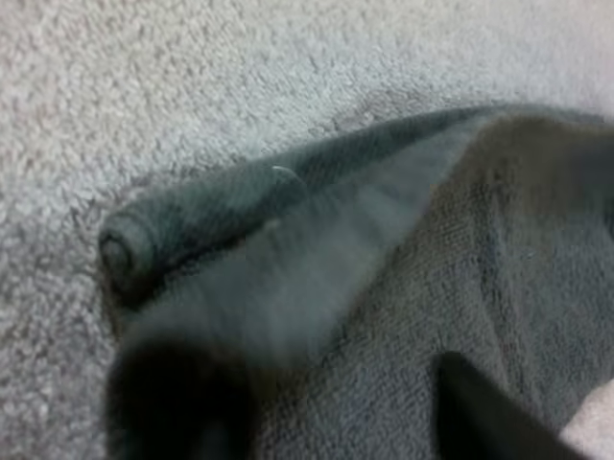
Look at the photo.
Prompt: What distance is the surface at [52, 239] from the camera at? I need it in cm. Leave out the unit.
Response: 10.3

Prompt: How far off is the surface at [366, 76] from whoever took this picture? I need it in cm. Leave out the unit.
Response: 17.0

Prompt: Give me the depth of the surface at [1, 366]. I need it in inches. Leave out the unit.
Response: 3.8

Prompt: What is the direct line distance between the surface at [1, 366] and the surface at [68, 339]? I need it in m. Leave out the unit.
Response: 0.012

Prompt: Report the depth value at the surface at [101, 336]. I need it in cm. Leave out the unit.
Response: 9.2

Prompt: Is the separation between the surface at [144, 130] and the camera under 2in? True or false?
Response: False

